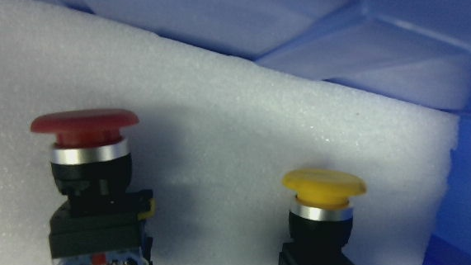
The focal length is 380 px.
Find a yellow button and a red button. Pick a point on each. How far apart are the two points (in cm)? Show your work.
Yellow button: pixel (327, 189), depth ≈ 16.6 cm
Red button: pixel (92, 127), depth ≈ 14.3 cm
Gap in the image plane ≈ 9.4 cm
Depth gap = 16.6 − 14.3 = 2.3 cm
Straight-line distance = √(gap in the image plane² + depth gap²) = √(9.4² + 2.3²) = 9.7 cm
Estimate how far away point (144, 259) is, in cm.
15.5
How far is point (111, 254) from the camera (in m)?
0.151
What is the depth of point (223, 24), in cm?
12.4
